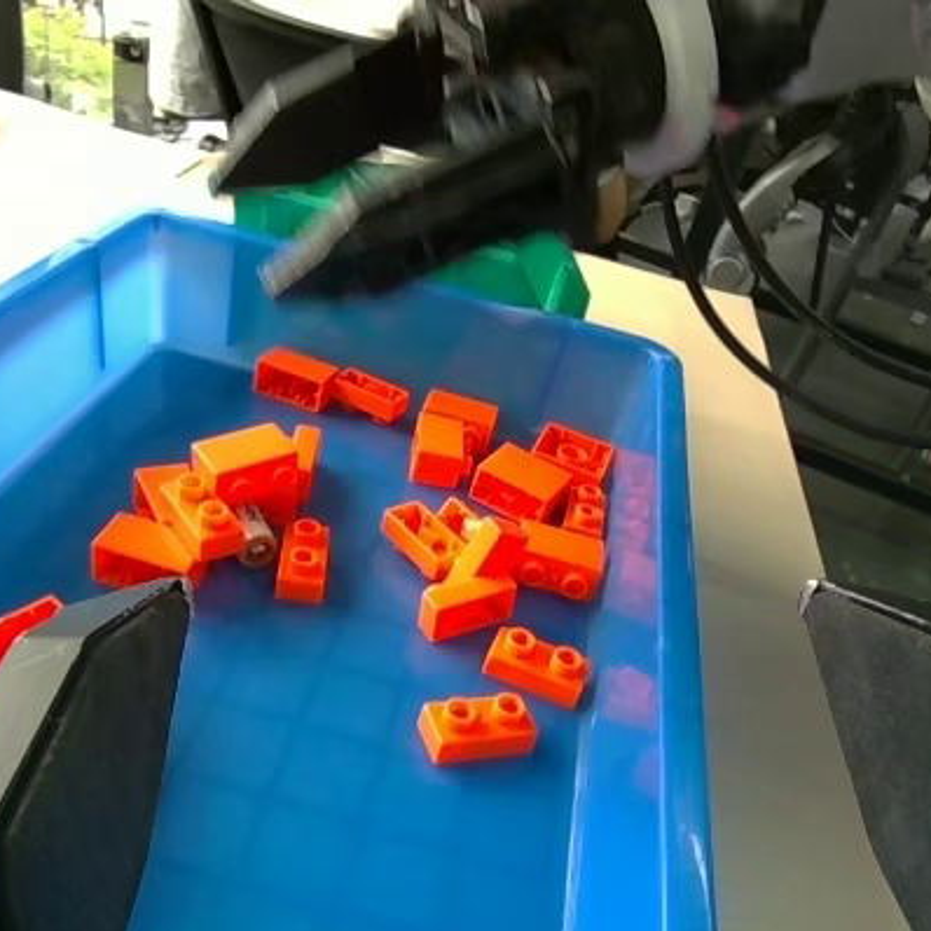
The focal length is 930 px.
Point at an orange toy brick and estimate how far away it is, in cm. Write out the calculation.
Location: (461, 730)
Endpoints: (423, 735), (534, 721)
Size in the image = √((534 - 423)² + (735 - 721)²) = 112 px
Physical size ≈ 3.2 cm
Distance = focal length · physical size / size in the image = 930 · 3.2 / 112 = 26.6 cm
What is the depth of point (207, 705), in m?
0.255
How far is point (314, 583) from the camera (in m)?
0.291
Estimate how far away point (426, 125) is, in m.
0.276
